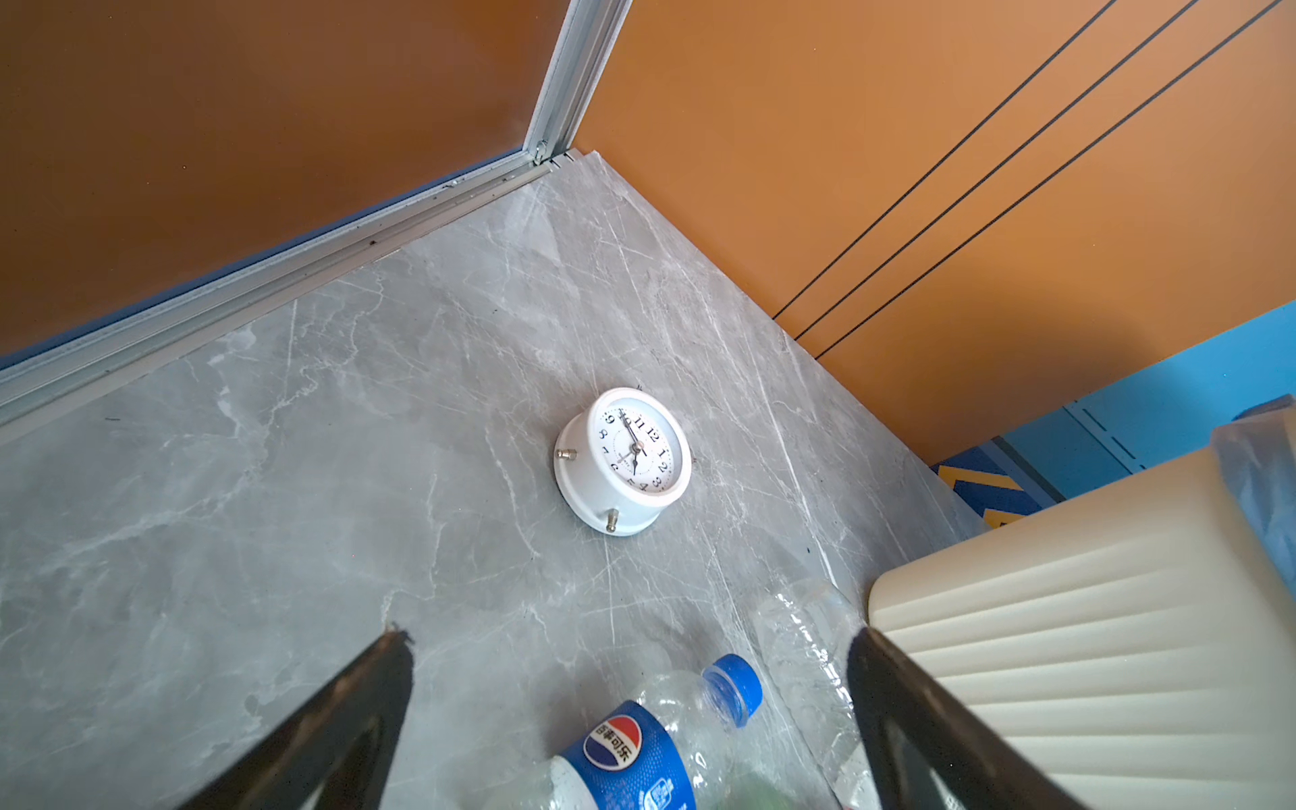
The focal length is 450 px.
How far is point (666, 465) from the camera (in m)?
0.314
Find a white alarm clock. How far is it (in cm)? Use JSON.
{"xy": [623, 462], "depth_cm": 29.3}
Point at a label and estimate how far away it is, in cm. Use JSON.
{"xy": [628, 763], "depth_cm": 19.5}
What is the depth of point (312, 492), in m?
0.234
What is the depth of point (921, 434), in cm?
56.7
